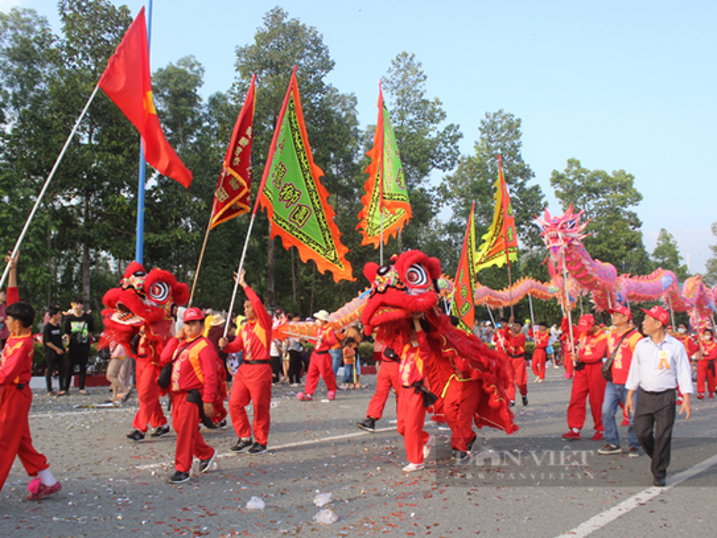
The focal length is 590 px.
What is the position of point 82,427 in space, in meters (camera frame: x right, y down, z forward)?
(-3.80, 2.18, 8.01)

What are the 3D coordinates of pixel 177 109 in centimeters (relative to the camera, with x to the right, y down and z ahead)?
(-923, -815, 2984)

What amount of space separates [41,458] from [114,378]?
5.62 meters

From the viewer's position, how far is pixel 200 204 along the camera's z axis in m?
24.9

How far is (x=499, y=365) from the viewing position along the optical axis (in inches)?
270

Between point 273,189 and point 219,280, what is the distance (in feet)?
64.3

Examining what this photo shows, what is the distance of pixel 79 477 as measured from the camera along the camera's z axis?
545 cm

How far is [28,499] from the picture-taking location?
4673mm

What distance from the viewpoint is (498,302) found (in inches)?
1010

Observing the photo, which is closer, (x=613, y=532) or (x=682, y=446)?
(x=613, y=532)

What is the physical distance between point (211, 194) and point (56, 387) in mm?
15998

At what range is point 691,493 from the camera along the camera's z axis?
5.37 metres

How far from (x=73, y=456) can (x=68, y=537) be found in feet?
8.66

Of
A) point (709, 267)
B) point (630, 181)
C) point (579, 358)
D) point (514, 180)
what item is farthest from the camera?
point (709, 267)

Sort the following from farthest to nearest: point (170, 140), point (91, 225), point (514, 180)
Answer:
point (514, 180)
point (170, 140)
point (91, 225)

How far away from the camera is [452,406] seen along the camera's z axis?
261 inches

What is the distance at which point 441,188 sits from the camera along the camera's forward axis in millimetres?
33360

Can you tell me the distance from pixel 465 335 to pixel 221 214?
374 cm

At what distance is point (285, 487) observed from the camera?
17.4 feet

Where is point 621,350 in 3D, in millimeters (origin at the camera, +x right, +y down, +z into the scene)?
(3048, 951, 7023)

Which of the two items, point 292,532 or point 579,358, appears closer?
point 292,532

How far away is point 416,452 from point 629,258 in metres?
42.8
